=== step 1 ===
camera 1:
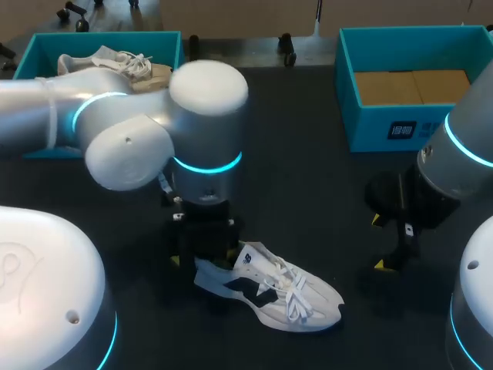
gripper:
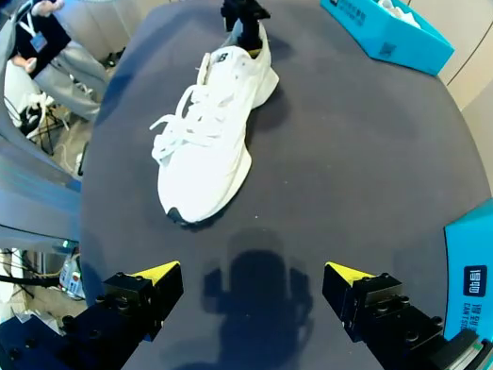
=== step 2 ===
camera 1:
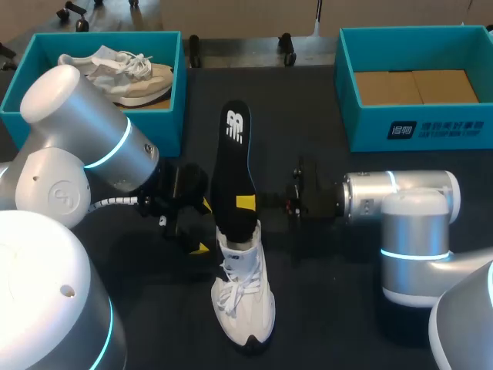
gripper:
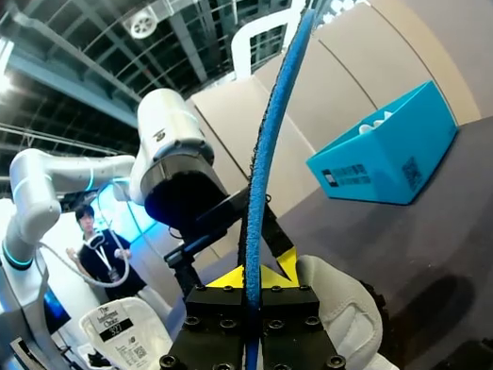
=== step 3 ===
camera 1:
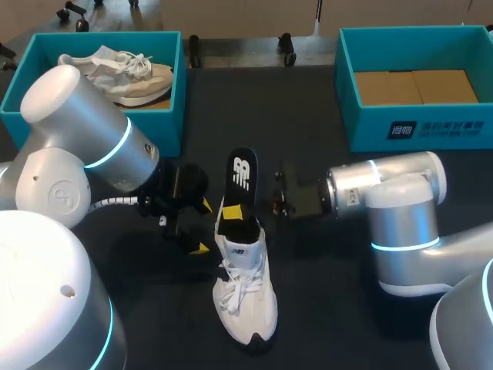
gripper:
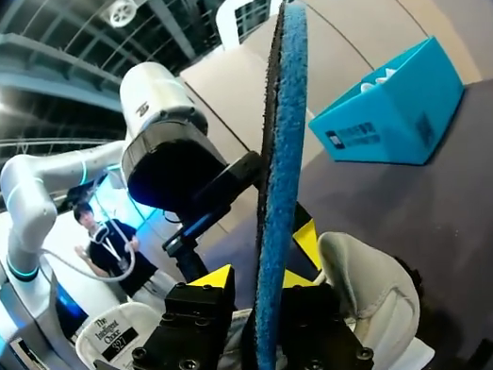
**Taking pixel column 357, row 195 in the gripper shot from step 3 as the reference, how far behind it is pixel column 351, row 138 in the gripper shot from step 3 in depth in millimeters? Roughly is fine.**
62 millimeters

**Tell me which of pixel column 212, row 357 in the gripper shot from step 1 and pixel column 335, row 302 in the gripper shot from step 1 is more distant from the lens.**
pixel column 212, row 357 in the gripper shot from step 1

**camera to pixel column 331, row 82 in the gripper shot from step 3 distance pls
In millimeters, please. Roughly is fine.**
1539 millimeters

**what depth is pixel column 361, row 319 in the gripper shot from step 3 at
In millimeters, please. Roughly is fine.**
61 millimeters

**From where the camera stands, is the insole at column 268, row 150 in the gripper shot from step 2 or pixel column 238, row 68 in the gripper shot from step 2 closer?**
the insole at column 268, row 150 in the gripper shot from step 2

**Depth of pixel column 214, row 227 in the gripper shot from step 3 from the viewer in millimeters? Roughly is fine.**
1996 millimeters

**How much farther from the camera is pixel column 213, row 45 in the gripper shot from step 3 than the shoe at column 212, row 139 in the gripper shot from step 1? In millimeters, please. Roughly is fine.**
4516 millimeters

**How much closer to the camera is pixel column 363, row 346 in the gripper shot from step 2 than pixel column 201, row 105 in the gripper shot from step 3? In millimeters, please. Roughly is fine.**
1407 millimeters

